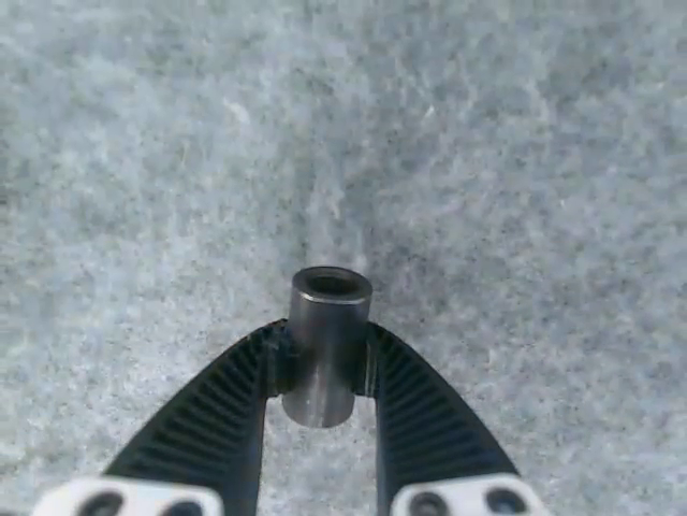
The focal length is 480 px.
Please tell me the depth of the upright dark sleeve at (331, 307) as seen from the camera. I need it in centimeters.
10.7 centimeters

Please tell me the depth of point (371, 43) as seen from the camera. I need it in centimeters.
11.9 centimeters

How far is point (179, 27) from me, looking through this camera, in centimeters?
12.1 centimeters

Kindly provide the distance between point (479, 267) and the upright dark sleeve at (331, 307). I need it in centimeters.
4.8 centimeters

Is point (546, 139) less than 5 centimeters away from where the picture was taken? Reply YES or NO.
NO

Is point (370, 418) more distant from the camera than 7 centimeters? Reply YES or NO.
YES

